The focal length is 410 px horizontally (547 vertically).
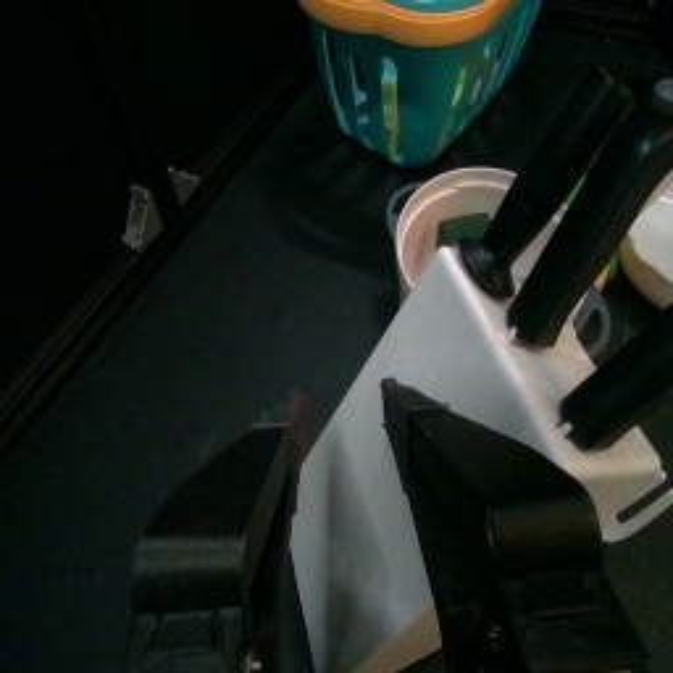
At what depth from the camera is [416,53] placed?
0.294 m

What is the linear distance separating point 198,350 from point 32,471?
123mm

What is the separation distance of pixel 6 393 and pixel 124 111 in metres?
0.171

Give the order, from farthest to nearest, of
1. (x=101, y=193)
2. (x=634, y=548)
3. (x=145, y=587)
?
(x=101, y=193)
(x=634, y=548)
(x=145, y=587)

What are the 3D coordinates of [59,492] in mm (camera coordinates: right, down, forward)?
(-182, 75, 267)

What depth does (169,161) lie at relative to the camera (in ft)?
1.160

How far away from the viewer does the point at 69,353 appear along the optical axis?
301mm

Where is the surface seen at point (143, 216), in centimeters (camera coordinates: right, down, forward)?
(-15.9, -7.5, 33.5)

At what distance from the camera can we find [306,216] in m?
0.367

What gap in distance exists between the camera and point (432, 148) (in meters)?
0.366

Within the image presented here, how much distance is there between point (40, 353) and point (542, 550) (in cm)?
33.5

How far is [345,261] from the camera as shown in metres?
0.340

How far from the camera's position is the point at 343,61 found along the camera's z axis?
0.342 metres

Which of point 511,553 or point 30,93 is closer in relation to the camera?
point 511,553

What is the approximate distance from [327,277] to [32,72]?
0.709 feet

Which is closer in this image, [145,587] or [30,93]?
[145,587]

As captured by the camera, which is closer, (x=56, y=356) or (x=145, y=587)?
(x=145, y=587)

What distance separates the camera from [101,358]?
1.025 ft

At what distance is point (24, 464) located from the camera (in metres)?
0.278

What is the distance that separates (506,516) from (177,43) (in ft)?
1.215

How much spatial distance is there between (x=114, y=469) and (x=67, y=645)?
77mm

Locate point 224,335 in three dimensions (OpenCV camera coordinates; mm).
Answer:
(-86, -3, 314)

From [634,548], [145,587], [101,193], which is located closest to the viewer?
[145,587]
